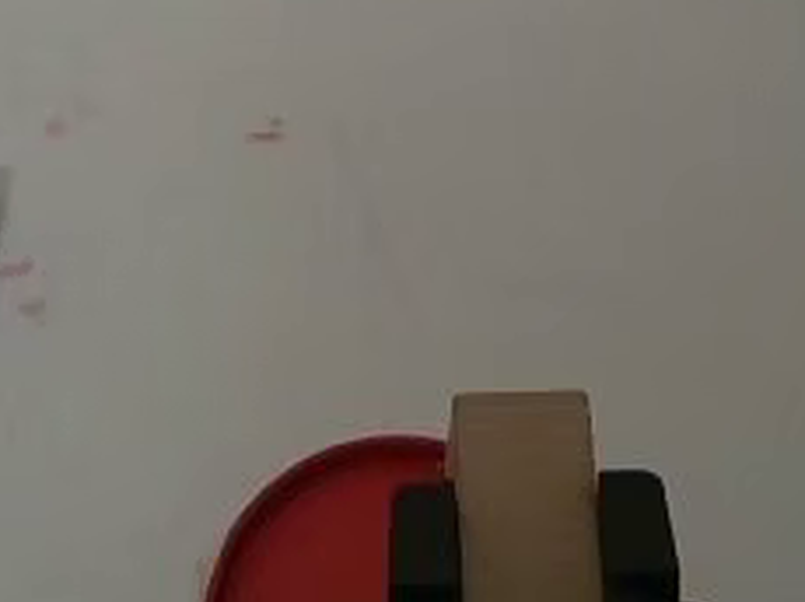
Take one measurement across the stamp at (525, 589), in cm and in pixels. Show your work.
Actual span ≈ 1.6 cm
Edge pixels: (464, 594), (600, 585)
Apparent span = sqrt((600 - 464)^2 + (594 - 585)^2) = 136 px
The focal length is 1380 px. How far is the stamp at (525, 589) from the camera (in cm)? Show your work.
Depth = focal length * actual span / apparent span = 1380 * 1.6 / 136 = 16.2 cm
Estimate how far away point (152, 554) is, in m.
0.237
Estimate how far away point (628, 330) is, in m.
0.277
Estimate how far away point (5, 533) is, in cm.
23.6
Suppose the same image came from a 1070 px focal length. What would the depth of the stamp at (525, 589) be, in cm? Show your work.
Depth = focal length * actual span / apparent span = 1070 * 1.6 / 136 = 12.6 cm
